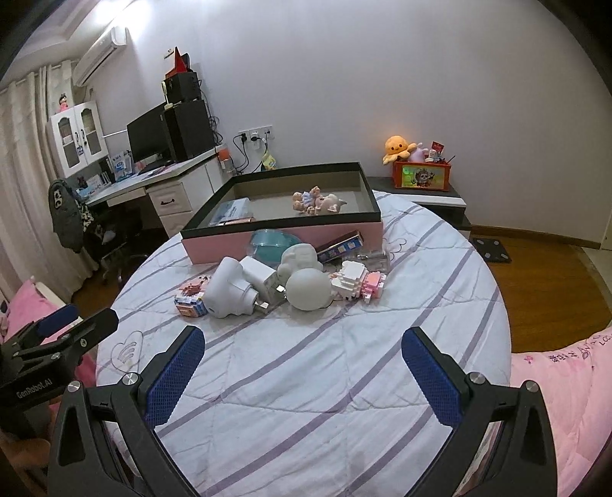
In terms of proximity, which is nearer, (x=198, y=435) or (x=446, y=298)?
(x=198, y=435)

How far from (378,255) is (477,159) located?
149.6cm

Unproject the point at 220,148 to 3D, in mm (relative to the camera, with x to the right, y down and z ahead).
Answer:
(-540, -763, 1390)

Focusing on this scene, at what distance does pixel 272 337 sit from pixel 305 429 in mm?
96

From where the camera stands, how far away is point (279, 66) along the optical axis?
104.7 cm

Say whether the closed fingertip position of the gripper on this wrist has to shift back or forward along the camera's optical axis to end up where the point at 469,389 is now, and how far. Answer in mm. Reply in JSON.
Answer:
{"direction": "back", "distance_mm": 73}

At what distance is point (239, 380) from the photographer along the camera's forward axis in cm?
18.4

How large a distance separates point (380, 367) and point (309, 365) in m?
0.060

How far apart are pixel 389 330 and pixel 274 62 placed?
5.030 feet

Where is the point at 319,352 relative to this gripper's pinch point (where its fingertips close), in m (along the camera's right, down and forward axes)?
(0.015, 0.043, 0.069)

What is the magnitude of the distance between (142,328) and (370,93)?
1.471 metres

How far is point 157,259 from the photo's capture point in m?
0.369

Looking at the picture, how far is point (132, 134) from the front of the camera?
4.285 ft

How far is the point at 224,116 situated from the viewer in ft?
4.305

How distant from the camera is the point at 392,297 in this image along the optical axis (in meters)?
0.233

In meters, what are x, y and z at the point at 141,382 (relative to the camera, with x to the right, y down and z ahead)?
(-0.056, 0.042, 0.061)

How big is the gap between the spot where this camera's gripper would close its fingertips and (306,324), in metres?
0.101

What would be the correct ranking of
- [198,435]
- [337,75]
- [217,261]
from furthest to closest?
[337,75] → [217,261] → [198,435]

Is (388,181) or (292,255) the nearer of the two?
(292,255)

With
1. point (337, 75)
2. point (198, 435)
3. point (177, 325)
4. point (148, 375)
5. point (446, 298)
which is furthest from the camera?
point (337, 75)

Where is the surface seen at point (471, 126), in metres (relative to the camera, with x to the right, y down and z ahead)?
(1.050, -0.838, 0.991)

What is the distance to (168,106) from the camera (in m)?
1.004

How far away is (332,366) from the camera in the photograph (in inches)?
7.29

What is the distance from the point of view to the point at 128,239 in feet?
5.147

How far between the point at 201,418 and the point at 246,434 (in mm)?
43

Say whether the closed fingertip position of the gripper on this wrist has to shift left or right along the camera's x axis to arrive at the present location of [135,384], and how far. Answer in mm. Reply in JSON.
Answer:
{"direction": "left", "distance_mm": 58}
